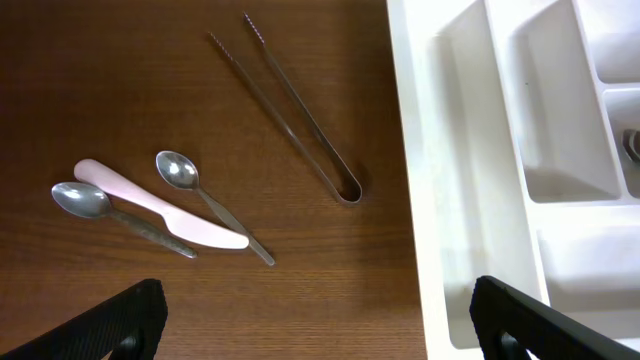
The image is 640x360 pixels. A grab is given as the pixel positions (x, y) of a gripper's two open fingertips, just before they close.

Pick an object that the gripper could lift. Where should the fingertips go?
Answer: [[164, 194], [196, 151]]

